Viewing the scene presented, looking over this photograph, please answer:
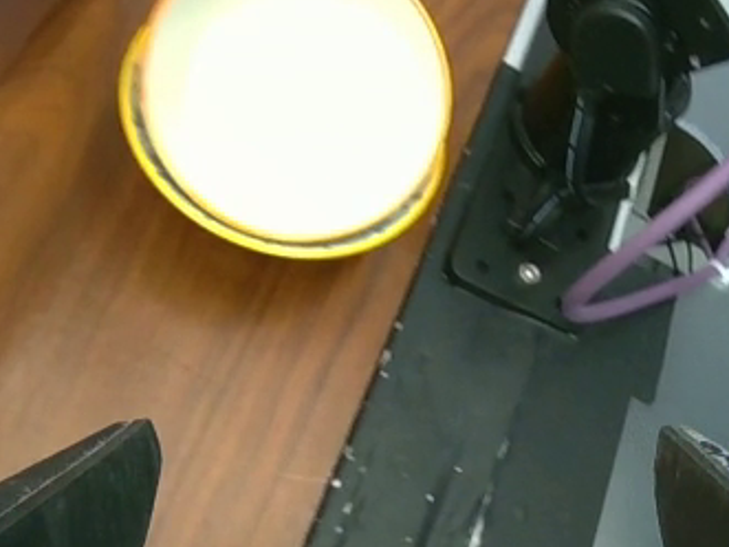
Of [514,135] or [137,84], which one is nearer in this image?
[137,84]

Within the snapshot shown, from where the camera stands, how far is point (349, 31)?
329mm

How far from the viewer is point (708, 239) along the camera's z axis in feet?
1.39

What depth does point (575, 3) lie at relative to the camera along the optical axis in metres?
0.32

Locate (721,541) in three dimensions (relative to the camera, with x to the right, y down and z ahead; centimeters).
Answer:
(4.7, 3.6, 10.8)

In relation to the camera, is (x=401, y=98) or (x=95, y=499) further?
(x=401, y=98)

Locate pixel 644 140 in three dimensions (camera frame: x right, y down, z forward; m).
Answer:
(0.116, -0.055, 0.348)

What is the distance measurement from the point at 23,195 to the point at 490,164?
201 mm

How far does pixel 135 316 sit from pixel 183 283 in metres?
0.02

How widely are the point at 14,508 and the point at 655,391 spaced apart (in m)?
0.33

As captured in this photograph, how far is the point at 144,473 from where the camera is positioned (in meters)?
0.14

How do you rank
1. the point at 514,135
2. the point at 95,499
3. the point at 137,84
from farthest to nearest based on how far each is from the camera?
the point at 514,135 > the point at 137,84 > the point at 95,499

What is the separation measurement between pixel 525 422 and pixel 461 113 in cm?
15.7

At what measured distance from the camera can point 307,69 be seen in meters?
0.33

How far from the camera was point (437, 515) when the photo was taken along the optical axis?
1.108 feet

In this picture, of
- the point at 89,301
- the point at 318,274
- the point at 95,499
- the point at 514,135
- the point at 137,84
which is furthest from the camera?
the point at 514,135

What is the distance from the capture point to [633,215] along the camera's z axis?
16.52 inches

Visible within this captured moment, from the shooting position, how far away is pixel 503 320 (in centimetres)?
37.9

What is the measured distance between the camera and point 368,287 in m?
0.37

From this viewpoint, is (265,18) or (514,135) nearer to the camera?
(265,18)

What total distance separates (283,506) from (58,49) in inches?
8.39

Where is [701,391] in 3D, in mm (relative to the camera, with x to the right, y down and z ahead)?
(158, 55, 388)

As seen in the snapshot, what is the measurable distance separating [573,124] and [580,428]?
0.13m
